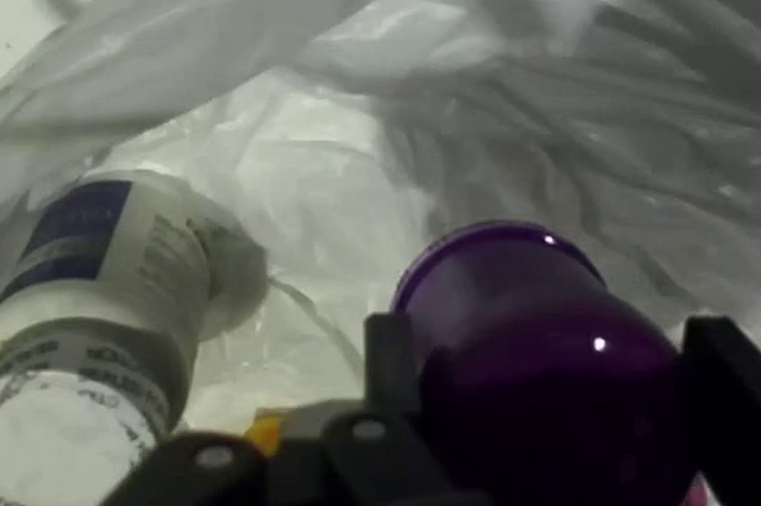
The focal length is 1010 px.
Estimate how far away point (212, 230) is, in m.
0.266
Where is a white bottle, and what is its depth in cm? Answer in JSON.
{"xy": [86, 343], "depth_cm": 20.1}
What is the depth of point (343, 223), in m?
0.268
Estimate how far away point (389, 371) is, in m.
0.144
